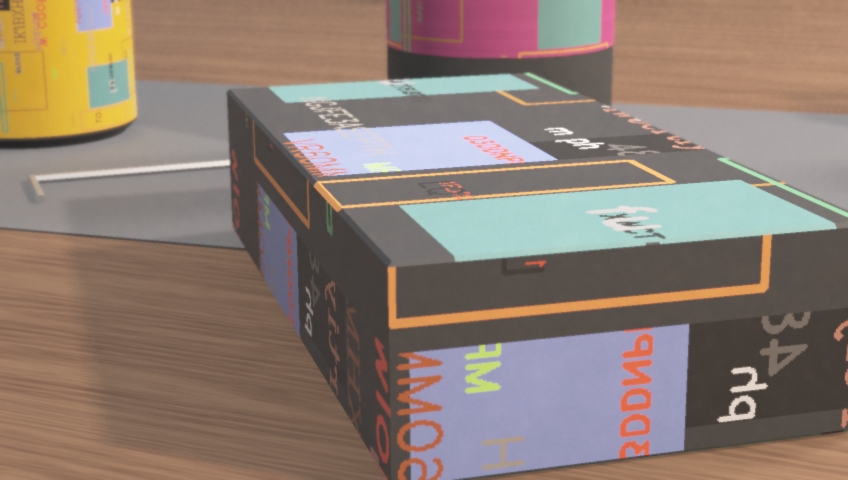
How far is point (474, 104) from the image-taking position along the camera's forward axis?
37.7 cm

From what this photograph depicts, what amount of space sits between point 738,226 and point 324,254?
0.08 metres

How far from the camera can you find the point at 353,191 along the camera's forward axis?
0.938 feet

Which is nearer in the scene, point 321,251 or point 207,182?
point 321,251

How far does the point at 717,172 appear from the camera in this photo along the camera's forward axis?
299 millimetres

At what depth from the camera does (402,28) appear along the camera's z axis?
473 millimetres

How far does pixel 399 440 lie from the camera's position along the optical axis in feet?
0.81

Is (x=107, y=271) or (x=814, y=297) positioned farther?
(x=107, y=271)

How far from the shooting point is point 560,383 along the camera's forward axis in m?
0.25

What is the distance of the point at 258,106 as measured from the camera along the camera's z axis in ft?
1.24

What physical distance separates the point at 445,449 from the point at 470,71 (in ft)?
0.75

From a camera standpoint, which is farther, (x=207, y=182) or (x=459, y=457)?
(x=207, y=182)

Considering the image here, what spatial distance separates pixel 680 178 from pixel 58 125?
0.961 feet

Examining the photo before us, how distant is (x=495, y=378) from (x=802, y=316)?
5.8 centimetres

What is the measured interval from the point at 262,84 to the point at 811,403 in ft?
1.42

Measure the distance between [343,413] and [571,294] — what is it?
60 mm

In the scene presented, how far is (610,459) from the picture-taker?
0.26 metres

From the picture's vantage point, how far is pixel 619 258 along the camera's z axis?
249mm

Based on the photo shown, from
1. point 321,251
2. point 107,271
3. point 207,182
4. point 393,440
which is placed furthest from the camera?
point 207,182

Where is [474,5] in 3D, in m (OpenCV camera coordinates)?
(0.016, -0.073, 0.455)

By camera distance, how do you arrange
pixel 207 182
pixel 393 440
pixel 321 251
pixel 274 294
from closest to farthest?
pixel 393 440
pixel 321 251
pixel 274 294
pixel 207 182

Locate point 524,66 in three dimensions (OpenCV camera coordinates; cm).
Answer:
(3.1, -5.4, 45.9)

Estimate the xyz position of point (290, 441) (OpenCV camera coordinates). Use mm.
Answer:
(-25, 37, 271)
